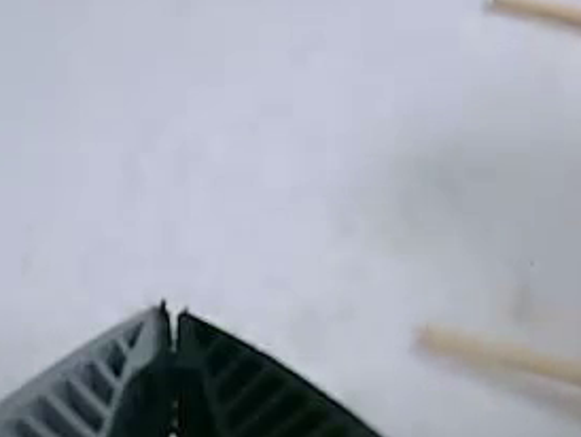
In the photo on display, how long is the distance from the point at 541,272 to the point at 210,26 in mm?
137

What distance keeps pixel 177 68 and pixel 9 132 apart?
0.06m

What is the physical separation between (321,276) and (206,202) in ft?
0.14

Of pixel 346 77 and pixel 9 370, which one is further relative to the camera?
pixel 346 77

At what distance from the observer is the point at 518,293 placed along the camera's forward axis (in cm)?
24.5

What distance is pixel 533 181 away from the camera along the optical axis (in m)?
0.27

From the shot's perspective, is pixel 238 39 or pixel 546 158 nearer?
pixel 546 158

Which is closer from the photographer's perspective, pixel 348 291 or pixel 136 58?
pixel 348 291

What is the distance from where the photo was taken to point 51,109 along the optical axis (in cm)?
30.2

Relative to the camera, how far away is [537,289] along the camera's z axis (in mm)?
245

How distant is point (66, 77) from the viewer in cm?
31.0

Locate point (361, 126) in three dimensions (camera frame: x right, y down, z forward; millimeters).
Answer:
(21, -27, 283)

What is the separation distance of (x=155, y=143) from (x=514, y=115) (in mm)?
106

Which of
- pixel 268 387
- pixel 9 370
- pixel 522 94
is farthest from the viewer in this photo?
pixel 522 94

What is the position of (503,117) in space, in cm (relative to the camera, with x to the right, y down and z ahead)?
(6.1, -2.9, 27.8)

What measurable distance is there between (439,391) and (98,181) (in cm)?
11.7

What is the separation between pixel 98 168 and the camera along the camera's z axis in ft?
0.94

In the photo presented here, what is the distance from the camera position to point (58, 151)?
29.1 centimetres

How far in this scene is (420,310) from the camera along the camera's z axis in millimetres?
245

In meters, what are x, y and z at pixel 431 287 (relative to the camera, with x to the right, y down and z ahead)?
(0.036, 0.017, 0.249)

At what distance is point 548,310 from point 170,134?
12.0cm

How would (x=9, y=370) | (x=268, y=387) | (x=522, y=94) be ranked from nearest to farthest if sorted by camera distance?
(x=268, y=387) < (x=9, y=370) < (x=522, y=94)

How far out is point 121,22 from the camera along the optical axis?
0.32 metres
